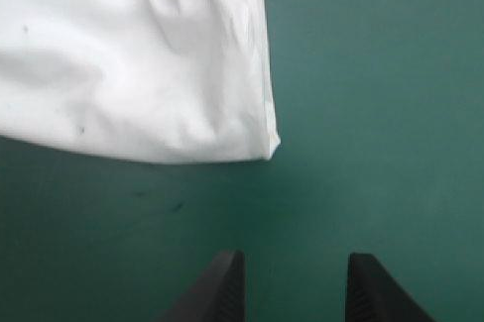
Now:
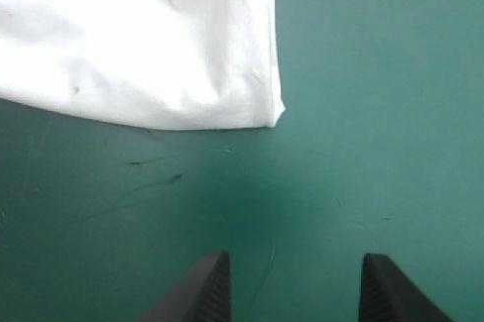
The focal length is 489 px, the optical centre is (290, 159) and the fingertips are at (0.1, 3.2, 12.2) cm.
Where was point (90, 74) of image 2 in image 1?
[95, 116]
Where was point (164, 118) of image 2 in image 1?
[165, 154]
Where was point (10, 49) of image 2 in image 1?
[19, 94]
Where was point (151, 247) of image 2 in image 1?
[157, 268]
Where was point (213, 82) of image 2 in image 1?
[210, 122]
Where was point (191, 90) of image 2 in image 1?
[190, 129]
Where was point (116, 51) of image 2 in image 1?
[119, 94]
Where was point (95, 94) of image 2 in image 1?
[100, 134]
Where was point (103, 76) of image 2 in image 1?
[107, 118]
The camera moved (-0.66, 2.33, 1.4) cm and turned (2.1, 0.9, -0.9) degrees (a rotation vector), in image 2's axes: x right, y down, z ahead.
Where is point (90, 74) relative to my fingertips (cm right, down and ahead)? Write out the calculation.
In image 1: (95, 116)
Lens distortion: small
With the camera's turn undone = (95, 116) rotated by (-2.1, -0.9, 0.9) degrees = (87, 131)
Shift in y = 131 − 74 = 57 px
Pixels from centre = 131 − 159 = -28 px
Depth = (focal length × move down − pixels from centre × move ahead) / shift = (489 × 2.33 − (-28) × 1.4) / 57 = (1139.37 − (-39.2)) / 57 = 1178.57 / 57 = 20.7 cm
Right of the camera = (x − centre x) × depth / focal length = (90 − 290) × 20.7 / 489 = -8.5 cm
Down from the camera = (y − centre y) × depth / focal length = (74 − 159) × 20.7 / 489 = -3.6 cm
From the fingertips = (right, down, depth) − fingertips = (-8.5, -3.6, 20.7) − (0.1, 3.2, 12.2) = (-8.6, -6.8, 8.5) cm
Between the fingers? no
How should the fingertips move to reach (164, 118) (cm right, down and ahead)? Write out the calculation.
In image 1: (165, 154)
Lens distortion: small
With the camera's turn undone = (165, 154) rotated by (-2.1, -0.9, 0.9) degrees = (157, 170)
Shift in y = 170 − 118 = 52 px
Pixels from centre = 170 − 159 = 11 px
Depth = (focal length × move down − pixels from centre × move ahead) / shift = (489 × 2.33 − 11 × 1.4) / 52 = (1139.37 − 15.4) / 52 = 1123.97 / 52 = 21.6 cm
Right of the camera = (x − centre x) × depth / focal length = (164 − 290) × 21.6 / 489 = -5.6 cm
Down from the camera = (y − centre y) × depth / focal length = (118 − 159) × 21.6 / 489 = -1.8 cm
From the fingertips = (right, down, depth) − fingertips = (-5.6, -1.8, 21.6) − (0.1, 3.2, 12.2) = (-5.7, -5.0, 9.4) cm
Between the fingers? no
